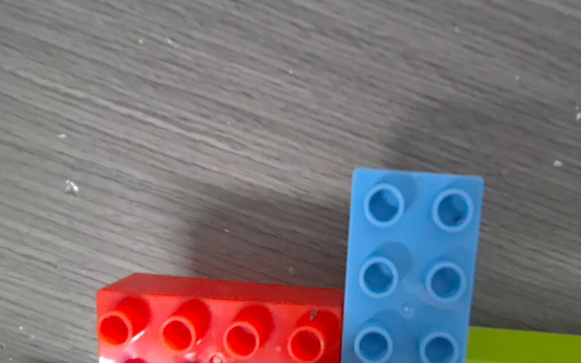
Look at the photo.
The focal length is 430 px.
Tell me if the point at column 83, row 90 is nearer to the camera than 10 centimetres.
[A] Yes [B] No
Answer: [B] No
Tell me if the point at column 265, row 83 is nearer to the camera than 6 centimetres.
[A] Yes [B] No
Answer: [B] No
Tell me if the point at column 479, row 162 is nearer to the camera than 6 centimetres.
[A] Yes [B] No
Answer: [B] No
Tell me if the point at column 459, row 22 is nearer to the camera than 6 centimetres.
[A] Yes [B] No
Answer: [B] No
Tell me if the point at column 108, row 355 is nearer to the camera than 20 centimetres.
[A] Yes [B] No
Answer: [A] Yes
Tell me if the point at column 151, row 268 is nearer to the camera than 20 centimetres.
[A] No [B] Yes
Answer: [B] Yes
